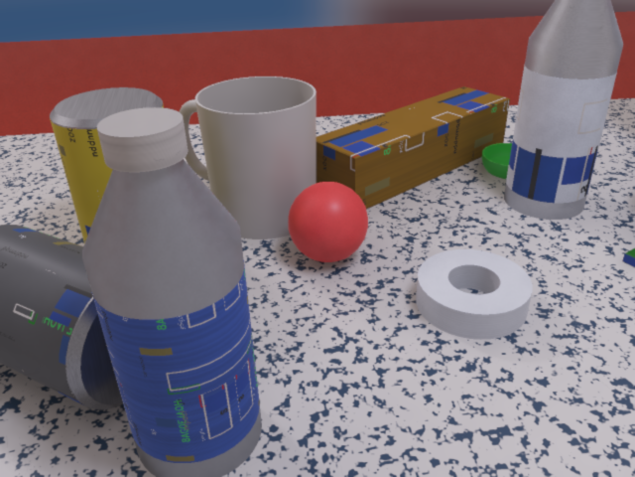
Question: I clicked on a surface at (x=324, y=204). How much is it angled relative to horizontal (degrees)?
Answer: approx. 35°

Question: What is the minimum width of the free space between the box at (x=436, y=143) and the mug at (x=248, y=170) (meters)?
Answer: approx. 0.01 m

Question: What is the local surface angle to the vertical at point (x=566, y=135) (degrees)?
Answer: approx. 0°

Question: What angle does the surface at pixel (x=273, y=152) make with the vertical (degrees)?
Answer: approx. 2°

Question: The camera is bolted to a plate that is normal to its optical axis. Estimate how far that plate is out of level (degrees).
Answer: approx. 59°

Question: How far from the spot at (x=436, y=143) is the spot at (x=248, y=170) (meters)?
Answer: approx. 0.18 m

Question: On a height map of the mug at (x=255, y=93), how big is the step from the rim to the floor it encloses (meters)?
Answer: approx. 0.10 m

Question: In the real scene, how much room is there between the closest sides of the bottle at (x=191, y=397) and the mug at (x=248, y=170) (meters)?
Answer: approx. 0.15 m

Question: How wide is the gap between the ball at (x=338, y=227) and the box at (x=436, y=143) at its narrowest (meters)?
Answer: approx. 0.04 m

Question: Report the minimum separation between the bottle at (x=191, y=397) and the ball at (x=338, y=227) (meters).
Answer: approx. 0.11 m

